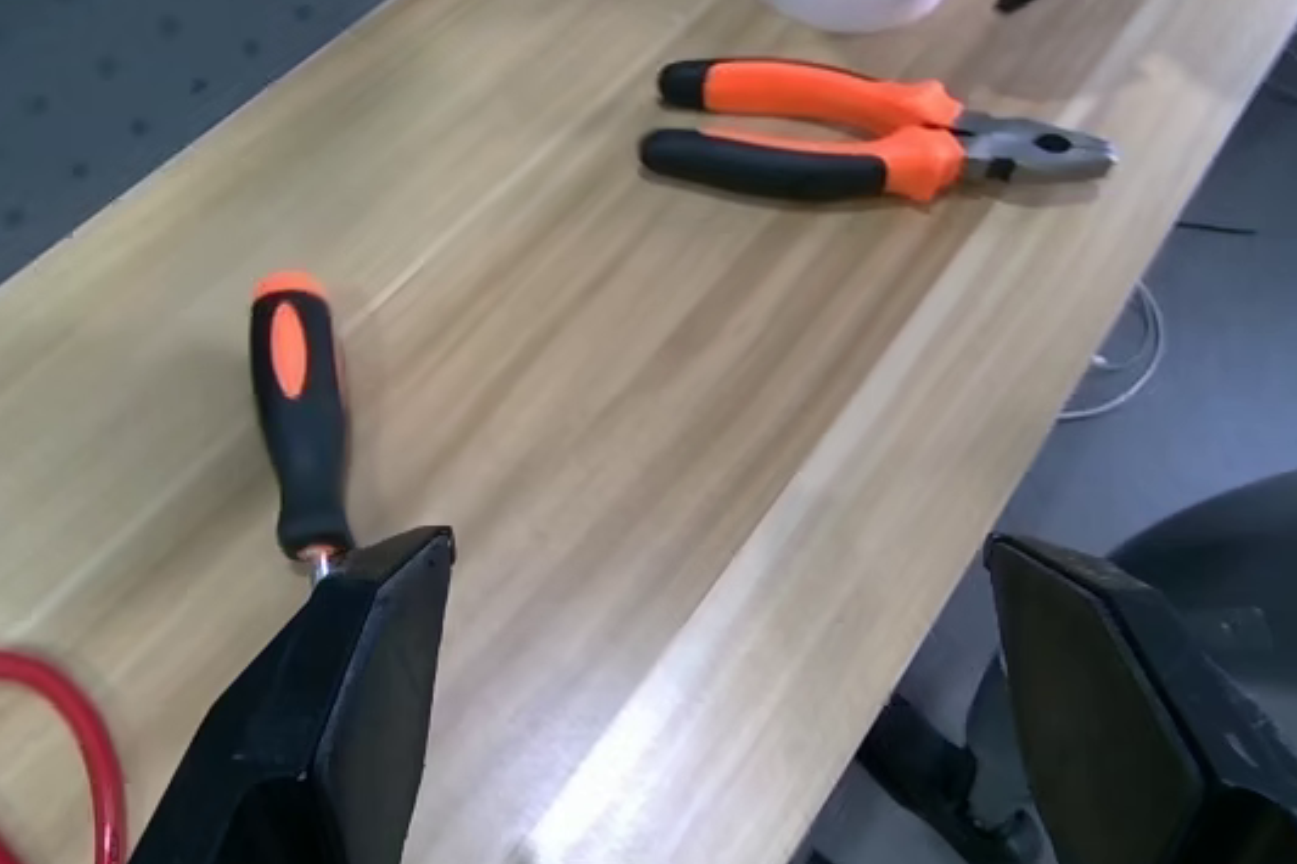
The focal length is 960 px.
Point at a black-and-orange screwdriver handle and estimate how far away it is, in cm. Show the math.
Position in the image: (302, 414)
Opposite edges: (261, 421), (345, 409)
Size in the image = sqrt((345 - 261)^2 + (421 - 409)^2) = 85 px
Physical size ≈ 2.2 cm
Distance from the camera = focal length * physical size / size in the image = 960 * 2.2 / 85 = 24.8 cm
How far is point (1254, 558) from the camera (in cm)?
37.1
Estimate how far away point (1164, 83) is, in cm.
35.3
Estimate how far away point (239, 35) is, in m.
0.32
